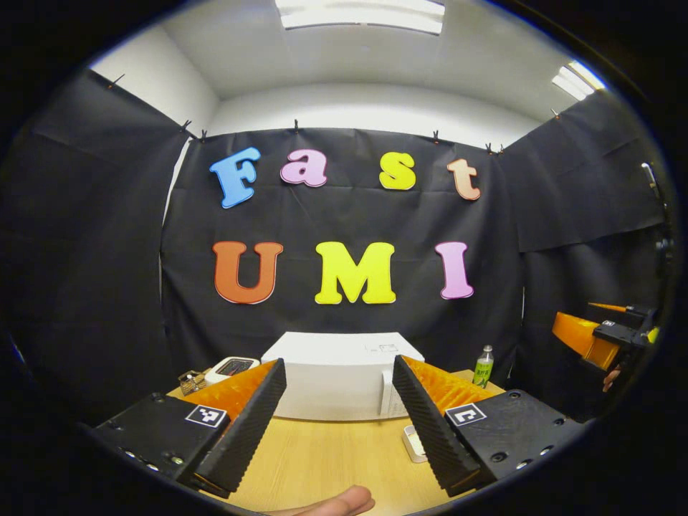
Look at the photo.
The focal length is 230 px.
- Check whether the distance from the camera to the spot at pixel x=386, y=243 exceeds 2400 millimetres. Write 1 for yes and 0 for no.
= 0
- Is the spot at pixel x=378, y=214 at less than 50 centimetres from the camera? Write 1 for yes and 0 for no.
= 0
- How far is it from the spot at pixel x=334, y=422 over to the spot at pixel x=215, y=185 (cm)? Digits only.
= 125.0
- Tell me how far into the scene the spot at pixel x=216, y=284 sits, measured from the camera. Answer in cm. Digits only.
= 90.4
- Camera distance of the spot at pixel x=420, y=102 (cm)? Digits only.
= 122.3
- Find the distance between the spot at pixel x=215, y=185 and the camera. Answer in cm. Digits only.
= 99.1
